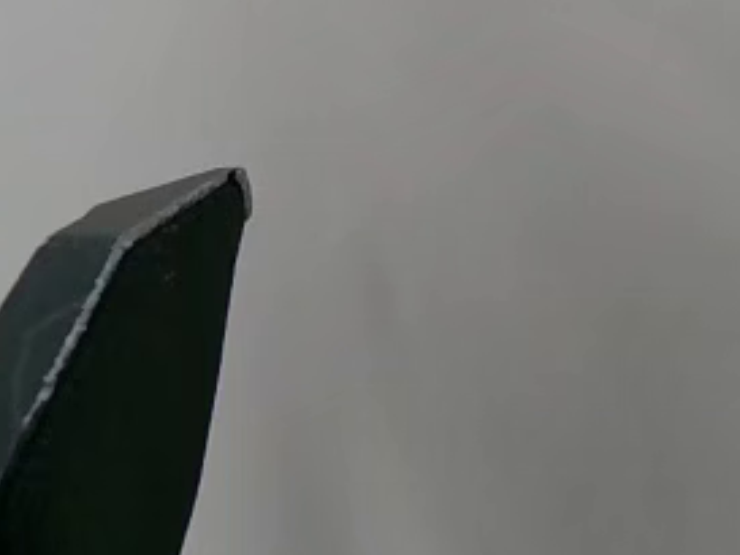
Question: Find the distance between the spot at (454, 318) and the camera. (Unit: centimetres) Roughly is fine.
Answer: 14 cm

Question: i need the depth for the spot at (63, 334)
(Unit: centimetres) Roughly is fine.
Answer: 7 cm

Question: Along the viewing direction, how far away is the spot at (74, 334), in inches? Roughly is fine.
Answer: 3 in

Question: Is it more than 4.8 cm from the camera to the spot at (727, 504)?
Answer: Yes

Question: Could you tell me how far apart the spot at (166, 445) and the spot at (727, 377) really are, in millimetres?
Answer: 69 mm

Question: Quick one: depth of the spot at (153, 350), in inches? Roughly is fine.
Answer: 3 in

